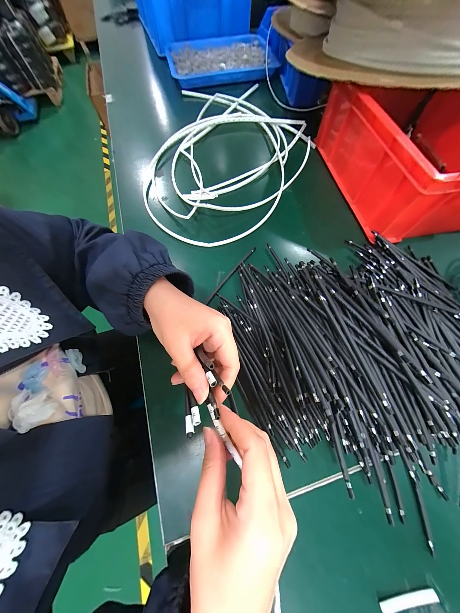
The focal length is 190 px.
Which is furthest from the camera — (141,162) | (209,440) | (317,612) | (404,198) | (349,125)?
(141,162)

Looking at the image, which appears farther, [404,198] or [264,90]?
[264,90]

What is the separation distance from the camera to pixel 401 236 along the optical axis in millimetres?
343

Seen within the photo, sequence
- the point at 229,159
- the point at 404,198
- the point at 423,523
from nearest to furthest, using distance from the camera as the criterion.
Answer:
the point at 423,523
the point at 404,198
the point at 229,159

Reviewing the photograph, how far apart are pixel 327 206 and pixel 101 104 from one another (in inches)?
60.88

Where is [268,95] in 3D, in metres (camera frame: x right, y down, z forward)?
(0.116, -0.631, 0.578)

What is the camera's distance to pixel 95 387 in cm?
39.6

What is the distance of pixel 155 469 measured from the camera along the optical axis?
0.23 m

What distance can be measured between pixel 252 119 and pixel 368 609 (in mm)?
829

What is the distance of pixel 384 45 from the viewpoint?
324 mm

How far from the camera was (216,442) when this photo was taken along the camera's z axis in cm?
16.4

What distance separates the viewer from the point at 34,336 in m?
0.19

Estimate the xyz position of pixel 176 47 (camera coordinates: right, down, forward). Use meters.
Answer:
(-0.183, -0.881, 0.659)

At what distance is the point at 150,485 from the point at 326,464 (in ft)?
1.26

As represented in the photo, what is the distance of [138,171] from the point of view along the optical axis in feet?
4.48

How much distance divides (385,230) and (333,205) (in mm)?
140

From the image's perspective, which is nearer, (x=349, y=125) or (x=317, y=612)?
(x=317, y=612)

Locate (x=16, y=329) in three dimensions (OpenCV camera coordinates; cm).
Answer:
(-19.5, 2.1, 17.6)

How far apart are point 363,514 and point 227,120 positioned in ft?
2.54

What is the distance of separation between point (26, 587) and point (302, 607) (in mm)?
246

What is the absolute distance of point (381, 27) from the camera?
31.1 cm

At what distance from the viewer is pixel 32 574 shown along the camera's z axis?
152 millimetres

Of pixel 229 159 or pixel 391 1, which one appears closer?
pixel 391 1
